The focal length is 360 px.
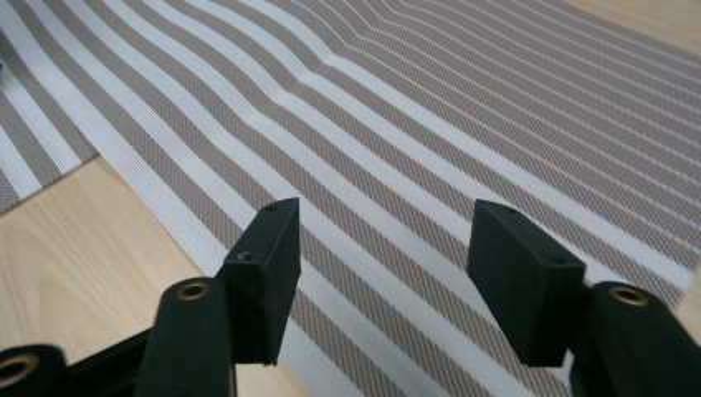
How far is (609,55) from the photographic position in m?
0.231

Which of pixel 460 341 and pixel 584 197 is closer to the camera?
pixel 460 341

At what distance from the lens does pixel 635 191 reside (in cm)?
18.1

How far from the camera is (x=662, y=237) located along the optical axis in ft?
0.553

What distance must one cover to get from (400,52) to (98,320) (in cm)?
22.6

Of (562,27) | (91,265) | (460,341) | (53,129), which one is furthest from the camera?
(562,27)

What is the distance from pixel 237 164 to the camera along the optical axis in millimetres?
200

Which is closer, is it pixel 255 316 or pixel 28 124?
pixel 255 316

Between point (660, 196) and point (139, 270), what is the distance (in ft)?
0.852

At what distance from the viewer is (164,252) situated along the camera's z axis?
17.5 cm

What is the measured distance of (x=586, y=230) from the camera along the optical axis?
172mm

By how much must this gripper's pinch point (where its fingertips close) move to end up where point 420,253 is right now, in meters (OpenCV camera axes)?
(0.025, 0.020, 0.057)

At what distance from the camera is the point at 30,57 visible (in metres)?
0.251

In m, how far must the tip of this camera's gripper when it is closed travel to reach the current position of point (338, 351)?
0.070

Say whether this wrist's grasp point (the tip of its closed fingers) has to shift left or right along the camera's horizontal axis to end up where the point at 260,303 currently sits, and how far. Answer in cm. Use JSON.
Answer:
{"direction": "left", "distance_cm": 2.6}

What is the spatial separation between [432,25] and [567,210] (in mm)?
156

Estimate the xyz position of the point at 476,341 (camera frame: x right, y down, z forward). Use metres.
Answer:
(0.053, 0.060, 0.150)

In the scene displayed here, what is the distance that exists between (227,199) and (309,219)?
0.152ft

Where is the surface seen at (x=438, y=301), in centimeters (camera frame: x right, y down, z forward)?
(3.9, 4.6, 15.8)

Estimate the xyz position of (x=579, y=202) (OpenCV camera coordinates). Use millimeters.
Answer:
(115, 2, 179)

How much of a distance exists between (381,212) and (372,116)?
64 millimetres

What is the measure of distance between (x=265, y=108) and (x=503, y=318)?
183 millimetres

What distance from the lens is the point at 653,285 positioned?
15.8 cm

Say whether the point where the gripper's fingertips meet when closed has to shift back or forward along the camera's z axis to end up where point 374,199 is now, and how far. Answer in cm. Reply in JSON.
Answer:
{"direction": "forward", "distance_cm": 7.3}

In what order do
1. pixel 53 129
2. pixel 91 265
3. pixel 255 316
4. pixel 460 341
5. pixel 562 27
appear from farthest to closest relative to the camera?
pixel 562 27 → pixel 53 129 → pixel 91 265 → pixel 460 341 → pixel 255 316

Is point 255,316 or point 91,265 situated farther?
point 91,265

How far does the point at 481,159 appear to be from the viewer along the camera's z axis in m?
0.194
